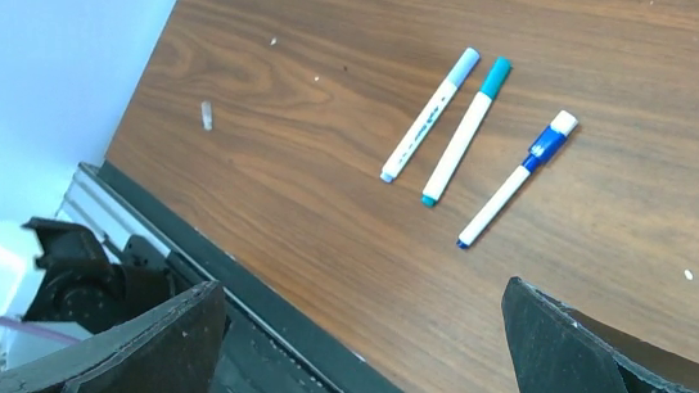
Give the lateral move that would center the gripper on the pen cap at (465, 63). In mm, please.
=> 78 millimeters to the right
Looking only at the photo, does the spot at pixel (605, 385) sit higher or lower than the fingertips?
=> lower
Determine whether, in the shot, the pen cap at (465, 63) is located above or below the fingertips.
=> above
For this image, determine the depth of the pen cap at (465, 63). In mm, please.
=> ~392 millimeters
